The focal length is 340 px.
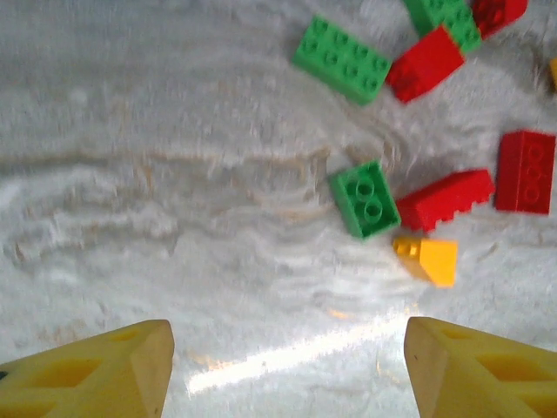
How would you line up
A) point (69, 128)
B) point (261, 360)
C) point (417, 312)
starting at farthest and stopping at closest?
point (417, 312) → point (261, 360) → point (69, 128)

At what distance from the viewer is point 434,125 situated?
267 mm

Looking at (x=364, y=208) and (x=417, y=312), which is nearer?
(x=364, y=208)

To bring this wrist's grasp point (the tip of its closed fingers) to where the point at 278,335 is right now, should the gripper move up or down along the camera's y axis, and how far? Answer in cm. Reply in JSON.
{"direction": "down", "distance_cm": 5.6}

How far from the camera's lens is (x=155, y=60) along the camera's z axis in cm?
22.6

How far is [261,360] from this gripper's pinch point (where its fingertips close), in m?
0.168

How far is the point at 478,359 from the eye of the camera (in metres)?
0.067

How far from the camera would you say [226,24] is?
23.5 centimetres

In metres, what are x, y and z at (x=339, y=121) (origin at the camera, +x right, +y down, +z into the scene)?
(0.042, -0.065, 0.252)

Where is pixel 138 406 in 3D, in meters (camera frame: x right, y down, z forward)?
(-0.032, 0.043, 0.074)

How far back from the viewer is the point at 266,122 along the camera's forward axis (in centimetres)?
24.1

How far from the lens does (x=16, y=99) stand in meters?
0.210

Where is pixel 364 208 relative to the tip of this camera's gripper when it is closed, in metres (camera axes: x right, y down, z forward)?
(0.054, -0.036, 0.141)

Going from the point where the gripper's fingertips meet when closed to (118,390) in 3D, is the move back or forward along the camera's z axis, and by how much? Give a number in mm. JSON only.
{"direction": "back", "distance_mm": 27}

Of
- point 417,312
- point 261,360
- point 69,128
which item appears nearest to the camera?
point 69,128

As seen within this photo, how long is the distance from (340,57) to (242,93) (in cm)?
7.2

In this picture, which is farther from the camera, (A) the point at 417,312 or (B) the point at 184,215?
(A) the point at 417,312

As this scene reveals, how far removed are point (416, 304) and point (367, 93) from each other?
0.164 m

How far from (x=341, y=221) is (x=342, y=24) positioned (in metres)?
0.146

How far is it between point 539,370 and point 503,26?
27.6 centimetres

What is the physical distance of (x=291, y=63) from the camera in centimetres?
24.3

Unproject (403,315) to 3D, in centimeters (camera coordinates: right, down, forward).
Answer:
(9.4, 8.3, 26.5)

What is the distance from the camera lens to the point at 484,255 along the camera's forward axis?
10.96 inches

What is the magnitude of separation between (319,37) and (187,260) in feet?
0.574

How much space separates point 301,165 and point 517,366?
192mm

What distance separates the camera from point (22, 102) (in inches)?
8.30

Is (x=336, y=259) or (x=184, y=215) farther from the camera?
(x=336, y=259)
